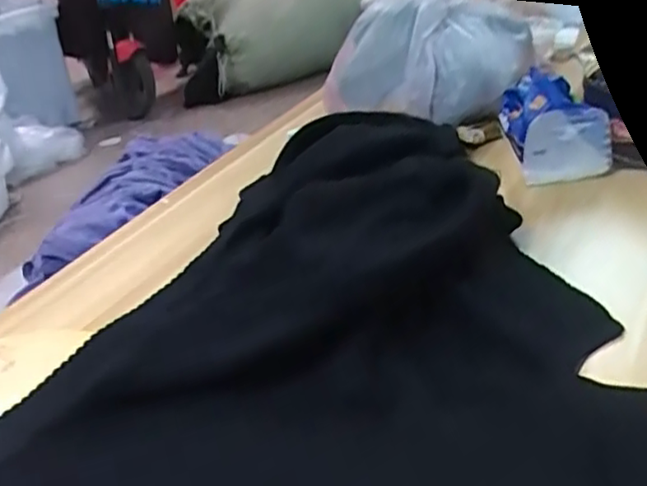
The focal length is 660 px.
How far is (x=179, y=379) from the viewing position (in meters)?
0.472

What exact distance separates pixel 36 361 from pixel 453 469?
350 millimetres

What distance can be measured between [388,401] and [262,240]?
19.1cm

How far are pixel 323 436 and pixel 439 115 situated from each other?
498 millimetres

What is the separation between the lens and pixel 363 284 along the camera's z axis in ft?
1.608

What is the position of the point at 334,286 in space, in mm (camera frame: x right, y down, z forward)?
(8, 33, 494)

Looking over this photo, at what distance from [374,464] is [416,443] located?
29mm

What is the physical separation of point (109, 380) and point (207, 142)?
1.155m

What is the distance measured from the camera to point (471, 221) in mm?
518

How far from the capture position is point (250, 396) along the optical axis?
1.496 feet

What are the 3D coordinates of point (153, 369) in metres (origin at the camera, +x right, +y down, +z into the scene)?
(-0.125, 0.093, 0.480)

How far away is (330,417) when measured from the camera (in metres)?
0.433

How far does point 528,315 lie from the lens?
49.1cm

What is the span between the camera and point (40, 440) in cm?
45.1

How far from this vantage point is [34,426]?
46.5cm

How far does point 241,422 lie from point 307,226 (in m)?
0.164

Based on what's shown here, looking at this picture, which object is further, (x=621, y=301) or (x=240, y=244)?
(x=240, y=244)

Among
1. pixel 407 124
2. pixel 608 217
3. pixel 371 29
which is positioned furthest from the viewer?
pixel 371 29

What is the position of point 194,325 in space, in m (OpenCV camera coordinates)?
(-0.098, 0.063, 0.501)

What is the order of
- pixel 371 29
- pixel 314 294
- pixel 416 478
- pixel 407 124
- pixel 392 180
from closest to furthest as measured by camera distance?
1. pixel 416 478
2. pixel 314 294
3. pixel 392 180
4. pixel 407 124
5. pixel 371 29

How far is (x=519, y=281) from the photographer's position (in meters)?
0.521

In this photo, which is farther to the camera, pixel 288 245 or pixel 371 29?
pixel 371 29

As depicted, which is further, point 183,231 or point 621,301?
point 183,231
